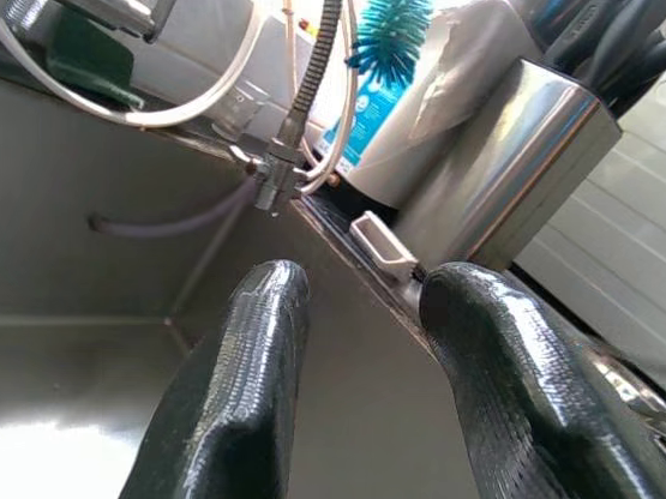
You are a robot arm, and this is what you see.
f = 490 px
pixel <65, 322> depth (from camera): 48.7 cm
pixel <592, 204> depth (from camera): 69.2 cm
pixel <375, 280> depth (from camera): 41.8 cm
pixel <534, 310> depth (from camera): 7.0 cm
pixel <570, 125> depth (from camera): 44.0 cm
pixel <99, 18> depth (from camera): 34.5 cm
